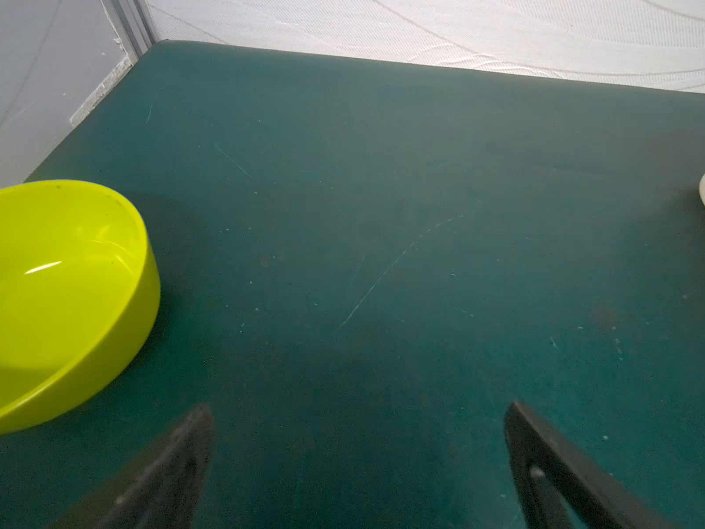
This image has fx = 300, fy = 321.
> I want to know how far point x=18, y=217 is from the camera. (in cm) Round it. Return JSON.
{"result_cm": 17}
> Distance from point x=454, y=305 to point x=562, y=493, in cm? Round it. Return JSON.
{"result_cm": 12}
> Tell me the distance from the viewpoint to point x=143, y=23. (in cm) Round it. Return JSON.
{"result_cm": 33}
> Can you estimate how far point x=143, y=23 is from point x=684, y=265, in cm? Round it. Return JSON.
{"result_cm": 55}
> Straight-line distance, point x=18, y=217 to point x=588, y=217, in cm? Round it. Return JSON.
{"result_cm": 37}
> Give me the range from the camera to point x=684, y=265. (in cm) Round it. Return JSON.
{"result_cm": 21}
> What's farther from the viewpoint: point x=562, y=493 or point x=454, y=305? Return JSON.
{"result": "point x=454, y=305"}
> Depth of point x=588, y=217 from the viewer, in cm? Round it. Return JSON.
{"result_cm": 23}
